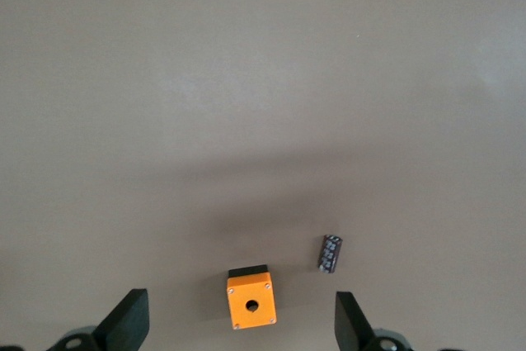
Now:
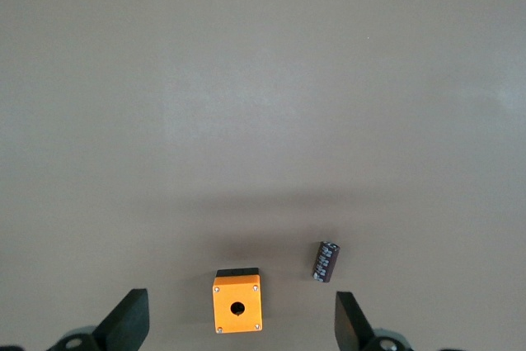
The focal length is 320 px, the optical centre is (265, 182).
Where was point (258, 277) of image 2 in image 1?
[268, 274]
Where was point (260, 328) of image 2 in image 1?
[274, 321]
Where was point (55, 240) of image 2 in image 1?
[71, 257]
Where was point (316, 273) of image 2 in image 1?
[321, 266]
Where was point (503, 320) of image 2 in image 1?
[495, 291]
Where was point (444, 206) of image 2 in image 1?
[438, 192]
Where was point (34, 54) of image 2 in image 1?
[27, 77]
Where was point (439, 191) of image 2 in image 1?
[433, 178]
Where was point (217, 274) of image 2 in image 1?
[229, 274]
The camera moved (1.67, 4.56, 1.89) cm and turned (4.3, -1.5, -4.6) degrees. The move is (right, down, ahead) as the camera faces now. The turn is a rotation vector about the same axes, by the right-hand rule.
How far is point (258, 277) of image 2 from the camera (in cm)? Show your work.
Match in image 1: (268, 274)
Lens distortion: small
With the camera's turn undone = (268, 274) rotated by (-4.3, 1.5, 4.6) degrees = (268, 301)
Disparity in y = 301 - 277 = 24 px
Pixels from centre = 301 - 182 = 119 px
Depth = (focal length * move down - pixels from centre * move ahead) / disparity = (320 * 4.56 - 119 * 1.89) / 24 = (1459.2 - 224.91) / 24 = 1234.29 / 24 = 51.4 cm
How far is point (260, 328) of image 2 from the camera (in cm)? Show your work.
Match in image 1: (274, 321)
Lens distortion: small
With the camera's turn undone = (274, 321) rotated by (-4.3, 1.5, 4.6) degrees = (270, 351)
Disparity in y = 351 - 328 = 23 px
Pixels from centre = 351 - 182 = 169 px
Depth = (focal length * move down - pixels from centre * move ahead) / disparity = (320 * 4.56 - 169 * 1.89) / 23 = (1459.2 - 319.41) / 23 = 1139.79 / 23 = 49.6 cm
